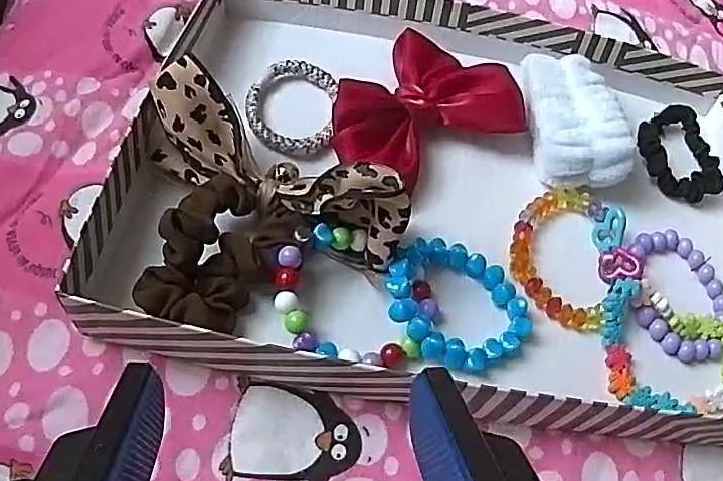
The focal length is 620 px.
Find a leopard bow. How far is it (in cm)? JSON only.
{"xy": [204, 139], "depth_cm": 26.7}
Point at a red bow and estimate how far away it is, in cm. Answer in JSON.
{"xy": [378, 125], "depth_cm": 29.5}
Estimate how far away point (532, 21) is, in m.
0.323
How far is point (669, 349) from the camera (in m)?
0.240
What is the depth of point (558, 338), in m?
0.250
